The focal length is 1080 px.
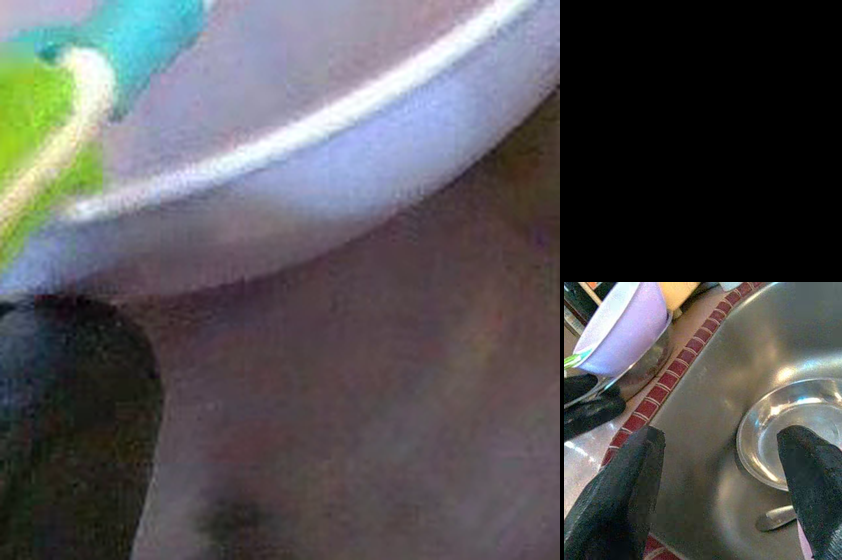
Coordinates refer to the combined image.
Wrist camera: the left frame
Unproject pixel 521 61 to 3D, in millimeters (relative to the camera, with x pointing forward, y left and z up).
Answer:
(82, -19, 17)

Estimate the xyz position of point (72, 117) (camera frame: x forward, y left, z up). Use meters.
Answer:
(0.077, 0.014, 0.011)

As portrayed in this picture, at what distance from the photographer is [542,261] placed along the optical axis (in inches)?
5.30

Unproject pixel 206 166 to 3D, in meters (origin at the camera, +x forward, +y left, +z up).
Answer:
(0.074, 0.005, 0.008)

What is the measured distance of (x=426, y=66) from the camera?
0.07 meters

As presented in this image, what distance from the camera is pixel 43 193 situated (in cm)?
7.4

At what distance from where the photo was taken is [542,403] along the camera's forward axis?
12.2 cm

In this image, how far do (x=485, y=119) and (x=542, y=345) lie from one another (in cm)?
4.8

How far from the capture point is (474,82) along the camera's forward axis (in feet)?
0.26

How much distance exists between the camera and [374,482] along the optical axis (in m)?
0.12

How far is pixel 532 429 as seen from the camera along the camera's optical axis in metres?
0.12

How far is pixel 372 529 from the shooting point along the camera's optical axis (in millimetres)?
119

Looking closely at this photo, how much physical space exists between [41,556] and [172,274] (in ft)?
0.10

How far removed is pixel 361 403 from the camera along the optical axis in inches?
5.17

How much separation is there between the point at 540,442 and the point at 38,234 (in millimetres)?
66
